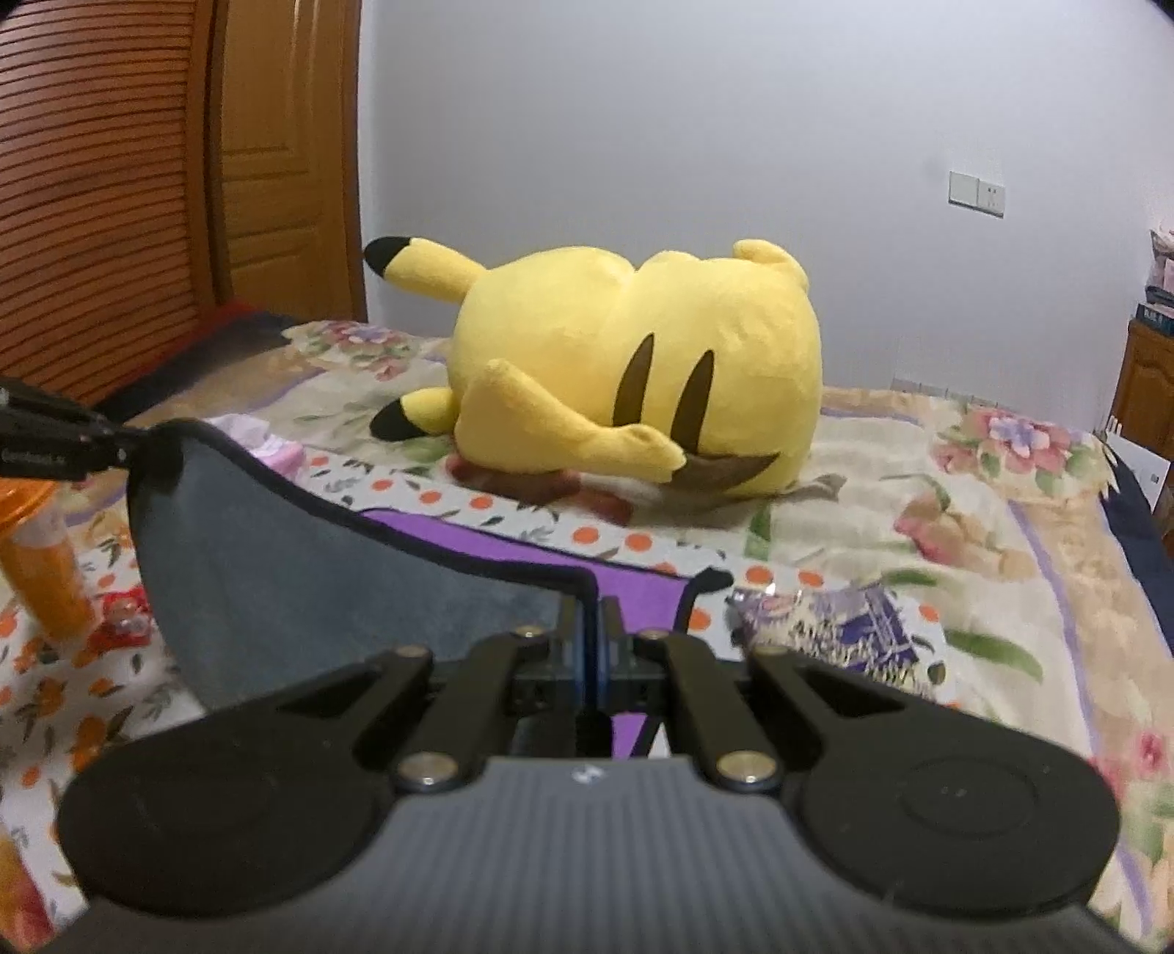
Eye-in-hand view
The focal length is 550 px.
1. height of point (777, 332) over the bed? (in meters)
Relative to the bed, the height of point (777, 332) is 0.164 m.
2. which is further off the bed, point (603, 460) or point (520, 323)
The one that's higher is point (520, 323).
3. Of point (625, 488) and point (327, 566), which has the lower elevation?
Of point (625, 488) and point (327, 566), point (625, 488) is lower.
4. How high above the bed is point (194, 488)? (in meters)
Measured up from the bed, point (194, 488) is at 0.151 m.
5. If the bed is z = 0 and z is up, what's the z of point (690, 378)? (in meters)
Point (690, 378) is 0.118 m above the bed.
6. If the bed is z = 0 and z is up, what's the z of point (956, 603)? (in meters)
Measured up from the bed, point (956, 603) is at 0.000 m.
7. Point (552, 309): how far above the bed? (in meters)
Relative to the bed, the height of point (552, 309) is 0.161 m.
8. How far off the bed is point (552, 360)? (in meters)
Measured up from the bed, point (552, 360) is at 0.119 m.
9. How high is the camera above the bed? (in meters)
The camera is 0.261 m above the bed.
